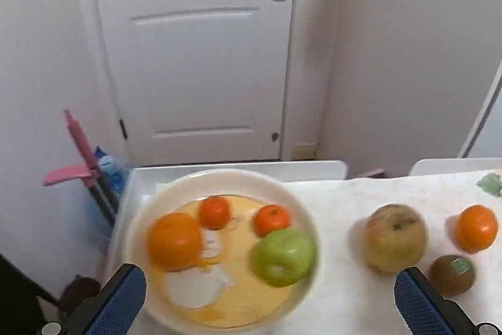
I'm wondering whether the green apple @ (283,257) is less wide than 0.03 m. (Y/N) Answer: N.
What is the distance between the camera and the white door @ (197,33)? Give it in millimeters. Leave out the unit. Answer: 989
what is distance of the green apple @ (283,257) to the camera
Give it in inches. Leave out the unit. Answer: 9.8
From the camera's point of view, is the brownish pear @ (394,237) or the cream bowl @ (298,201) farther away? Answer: cream bowl
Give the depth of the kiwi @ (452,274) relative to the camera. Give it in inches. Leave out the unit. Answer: 10.1
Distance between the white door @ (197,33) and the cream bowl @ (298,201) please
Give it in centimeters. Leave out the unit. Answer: 93.9
